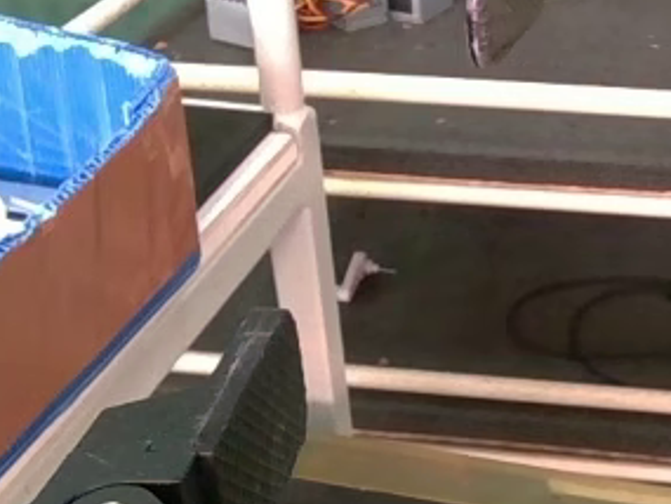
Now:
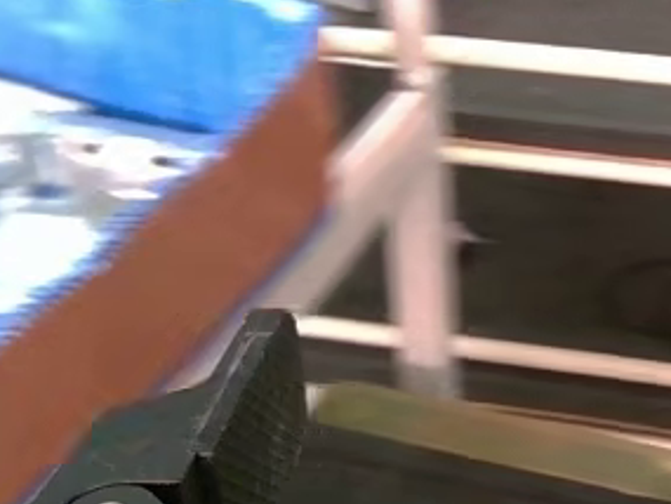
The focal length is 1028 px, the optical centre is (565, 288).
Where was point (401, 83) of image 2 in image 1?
[273, 125]
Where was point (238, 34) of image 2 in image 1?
[92, 90]
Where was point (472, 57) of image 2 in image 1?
[362, 91]
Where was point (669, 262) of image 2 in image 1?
[577, 283]
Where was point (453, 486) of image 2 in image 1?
out of view
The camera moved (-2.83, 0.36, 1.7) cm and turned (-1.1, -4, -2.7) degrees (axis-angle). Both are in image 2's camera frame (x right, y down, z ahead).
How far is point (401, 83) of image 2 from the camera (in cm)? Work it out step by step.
In image 1: (273, 125)
Lens distortion: small
With the camera's turn undone = (273, 125) rotated by (1.1, 4, 2.7) degrees = (357, 96)
Shift in x = 357 - 401 = -44 px
Pixels from centre = 357 - 565 = -208 px
Depth = (focal length · move right - pixels from centre · move ahead) / shift = (1028 · (-2.83) - (-208) · 1.7) / (-44) = (-2909.24 - (-353.6)) / (-44) = -2555.64 / (-44) = 58.1 cm
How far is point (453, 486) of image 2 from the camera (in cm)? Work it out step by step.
In image 1: out of view, so can't triangulate
Depth ≈ 59.2 cm
